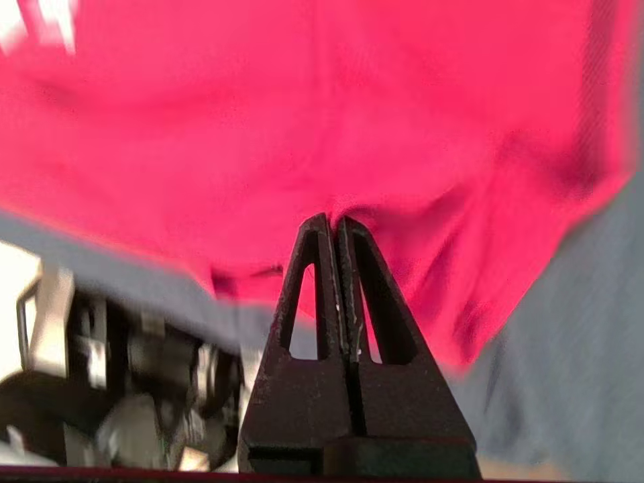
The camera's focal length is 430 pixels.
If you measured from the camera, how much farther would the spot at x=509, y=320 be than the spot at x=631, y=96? about 34mm
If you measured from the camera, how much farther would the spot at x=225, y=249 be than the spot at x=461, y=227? about 31mm
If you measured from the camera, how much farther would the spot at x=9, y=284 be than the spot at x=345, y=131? about 848mm
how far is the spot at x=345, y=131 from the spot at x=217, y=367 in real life about 633mm
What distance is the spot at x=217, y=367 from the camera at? about 719mm
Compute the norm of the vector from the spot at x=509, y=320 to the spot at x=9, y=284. about 1197mm
